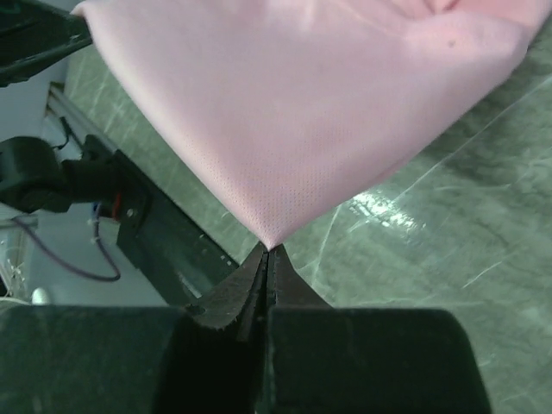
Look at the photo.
foreground pick, pixel [348, 28] vs pixel [80, 227]	pixel [348, 28]
measured depth of pixel [487, 364] (cm)	22.9
3D dist pixel [40, 120] to pixel [491, 332] (cm)	80.1
